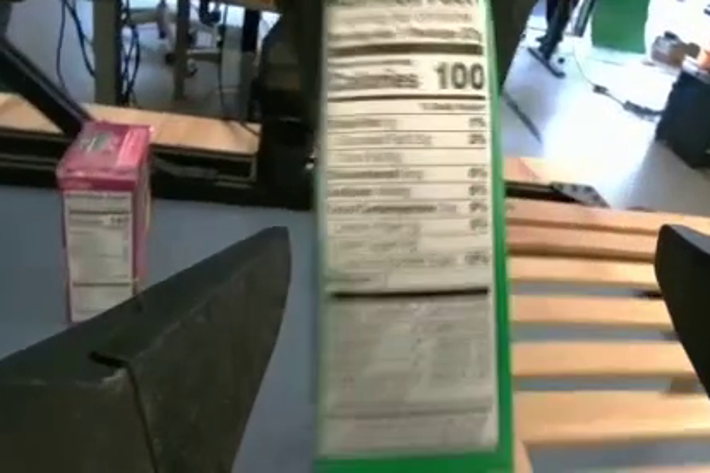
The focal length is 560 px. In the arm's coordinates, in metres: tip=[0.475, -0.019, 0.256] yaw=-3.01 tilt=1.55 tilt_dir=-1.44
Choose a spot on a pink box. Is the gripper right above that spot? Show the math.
Pink box: at (103, 172)
Spot straight below the gripper: (487, 254)
Gap right in the image ≈ -0.189 m
Gap up in the image ≈ 0.212 m
Image right, in the arm's axes = (cos(yaw), sin(yaw)) = (cos(-3.01), sin(-3.01)) = (-0.991, -0.131)
Image up, in the arm's axes = (-sin(yaw), cos(yaw)) = (0.131, -0.991)
Move = gap right × image right + gap up × image up = -0.189 × (-0.991, -0.131) + 0.212 × (0.131, -0.991) = (0.215, -0.185) m
Goal = tip + move = (0.475, -0.019) + (0.215, -0.185) = (0.690, -0.204) m
Length of the move = √(0.215² + (-0.185)²) = 0.284 m
Lined up (within 0.02 m)? 0.284 ≥ 0.02, so no
